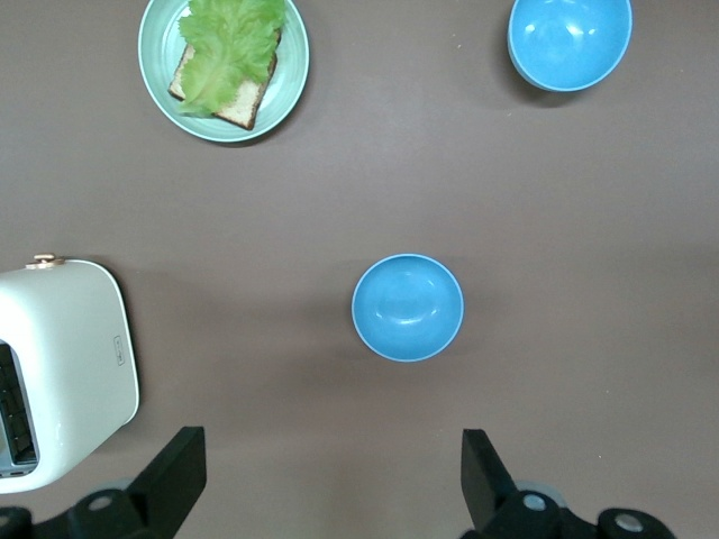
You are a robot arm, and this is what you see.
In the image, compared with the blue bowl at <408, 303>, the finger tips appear lower.
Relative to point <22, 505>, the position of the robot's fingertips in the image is higher.
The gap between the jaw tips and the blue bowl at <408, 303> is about 16 inches.
